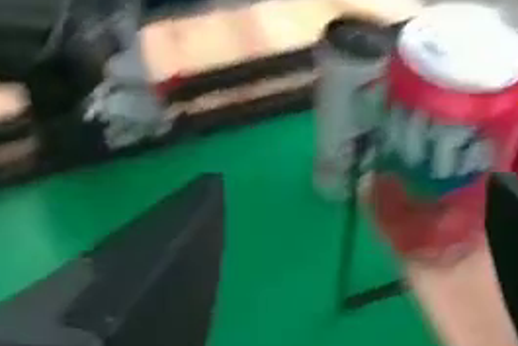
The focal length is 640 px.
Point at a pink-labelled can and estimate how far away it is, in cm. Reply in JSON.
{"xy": [462, 83], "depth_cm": 24.5}
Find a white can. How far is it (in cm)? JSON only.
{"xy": [358, 42], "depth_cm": 44.8}
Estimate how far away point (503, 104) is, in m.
0.25
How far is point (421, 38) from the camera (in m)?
0.26
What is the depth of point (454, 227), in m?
0.30
